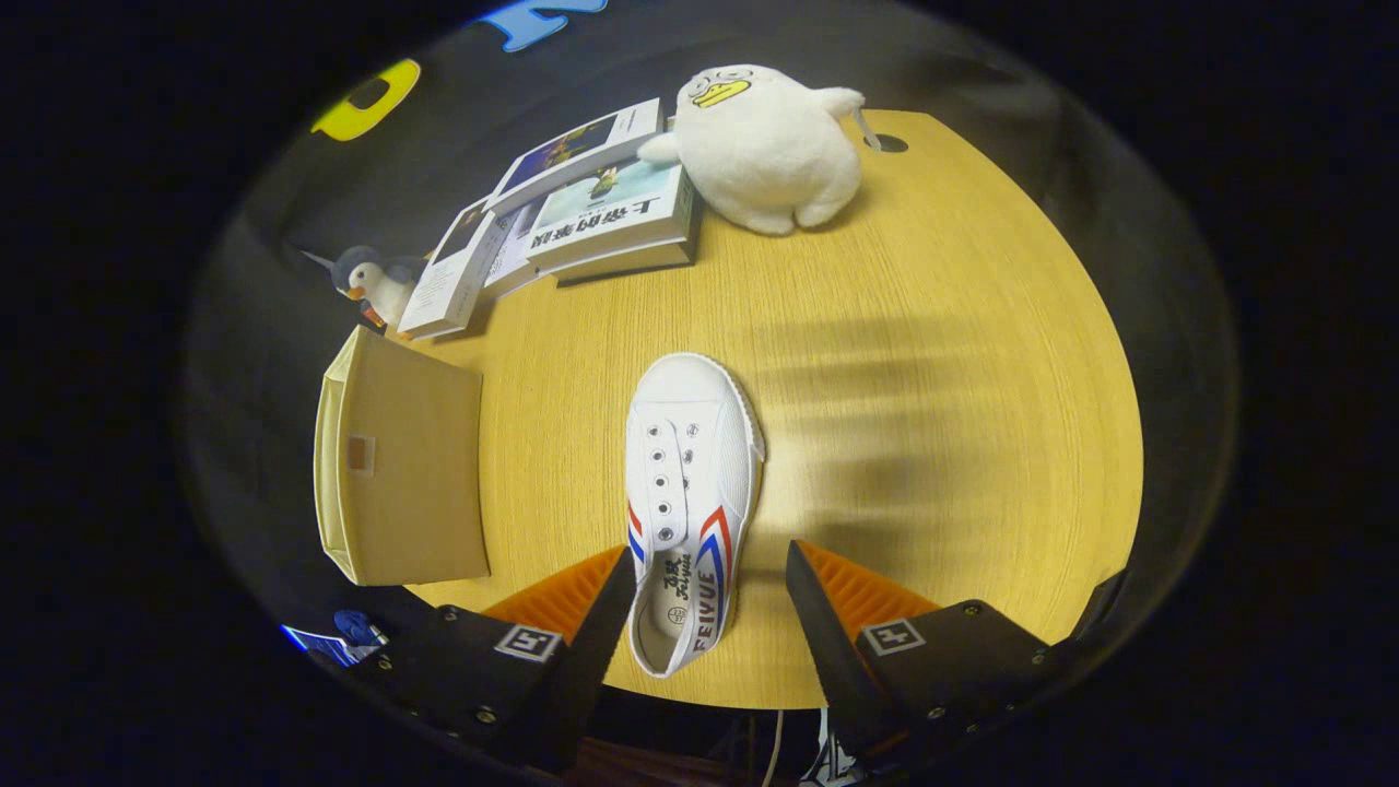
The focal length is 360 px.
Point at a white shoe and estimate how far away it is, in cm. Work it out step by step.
Pixel: (692, 430)
Opposite edges: (629, 515), (751, 515)
Size in pixels = 751 - 629 = 122 px
Physical size ≈ 7.4 cm
Depth = focal length · physical size / size in pixels = 360 · 7.4 / 122 = 21.8 cm
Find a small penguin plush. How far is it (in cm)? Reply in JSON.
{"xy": [765, 154], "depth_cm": 18.3}
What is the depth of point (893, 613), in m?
0.08
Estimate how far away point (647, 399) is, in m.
0.23
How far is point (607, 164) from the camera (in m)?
0.28
